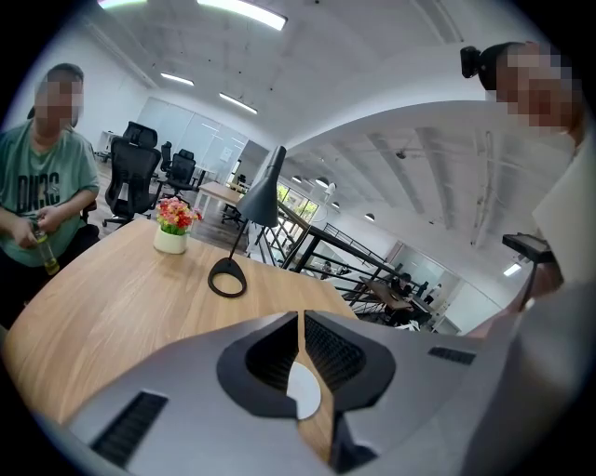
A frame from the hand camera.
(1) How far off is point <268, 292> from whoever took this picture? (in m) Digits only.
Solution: 0.549
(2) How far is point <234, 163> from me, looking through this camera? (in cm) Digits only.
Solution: 418.5
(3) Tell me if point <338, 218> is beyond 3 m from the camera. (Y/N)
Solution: Y
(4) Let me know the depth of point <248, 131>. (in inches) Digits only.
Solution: 151.6
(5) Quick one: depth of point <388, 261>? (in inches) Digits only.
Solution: 208.5
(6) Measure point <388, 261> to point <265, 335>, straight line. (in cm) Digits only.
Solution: 650.0
